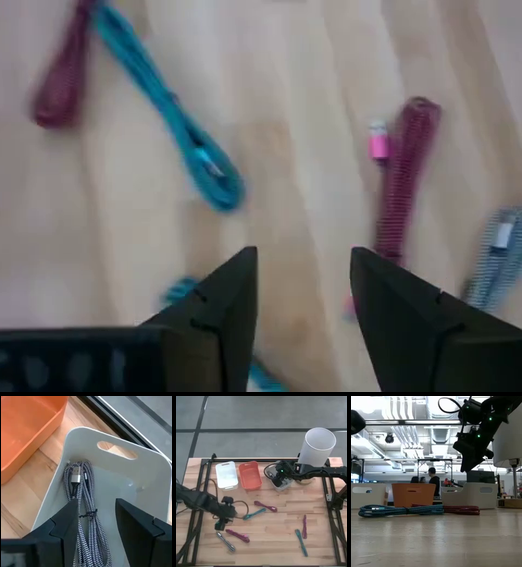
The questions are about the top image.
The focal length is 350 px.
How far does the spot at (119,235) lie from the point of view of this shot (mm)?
235 mm
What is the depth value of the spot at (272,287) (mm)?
233 mm
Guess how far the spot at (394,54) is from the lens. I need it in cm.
26.0 cm
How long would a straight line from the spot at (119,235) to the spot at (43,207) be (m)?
0.054 m
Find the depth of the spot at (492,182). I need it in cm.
24.9 cm
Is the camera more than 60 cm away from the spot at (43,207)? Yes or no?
no
